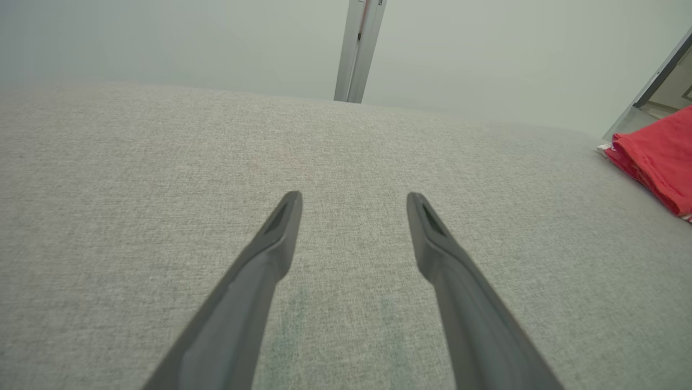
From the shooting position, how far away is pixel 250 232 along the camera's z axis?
0.160 m

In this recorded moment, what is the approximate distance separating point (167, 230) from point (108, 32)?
0.600m

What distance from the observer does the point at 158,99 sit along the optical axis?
0.886ft

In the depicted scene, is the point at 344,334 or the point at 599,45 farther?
the point at 599,45

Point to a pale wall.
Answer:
(216, 43)

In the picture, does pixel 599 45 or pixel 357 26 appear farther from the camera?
pixel 599 45

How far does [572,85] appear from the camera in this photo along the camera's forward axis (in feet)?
2.554

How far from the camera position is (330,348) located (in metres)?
0.123

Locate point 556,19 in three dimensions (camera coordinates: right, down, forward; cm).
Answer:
(53.3, -41.9, 64.1)

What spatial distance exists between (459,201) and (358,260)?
114mm

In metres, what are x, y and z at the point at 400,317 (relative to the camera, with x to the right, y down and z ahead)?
(0.029, 0.072, 0.140)

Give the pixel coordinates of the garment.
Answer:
(656, 157)

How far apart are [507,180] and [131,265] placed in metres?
0.311

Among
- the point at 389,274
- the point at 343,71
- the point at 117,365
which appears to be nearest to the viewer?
the point at 117,365

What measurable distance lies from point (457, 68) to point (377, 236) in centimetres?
66.4

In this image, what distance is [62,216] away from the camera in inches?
5.68

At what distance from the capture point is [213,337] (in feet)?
0.178

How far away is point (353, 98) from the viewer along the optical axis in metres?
0.681

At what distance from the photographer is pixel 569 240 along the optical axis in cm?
21.5
